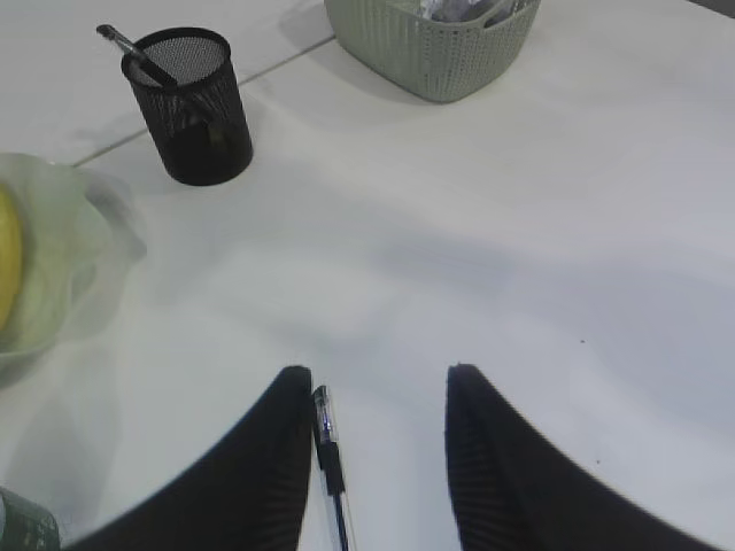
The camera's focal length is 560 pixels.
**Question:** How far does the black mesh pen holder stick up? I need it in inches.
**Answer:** ~4.0 inches

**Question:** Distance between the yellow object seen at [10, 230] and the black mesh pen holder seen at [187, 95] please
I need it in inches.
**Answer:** ~6.6 inches

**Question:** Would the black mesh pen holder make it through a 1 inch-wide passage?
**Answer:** no

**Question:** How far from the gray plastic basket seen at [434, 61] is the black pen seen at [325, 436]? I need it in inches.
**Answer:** ~13.6 inches

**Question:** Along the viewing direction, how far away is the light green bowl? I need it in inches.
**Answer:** ~17.5 inches

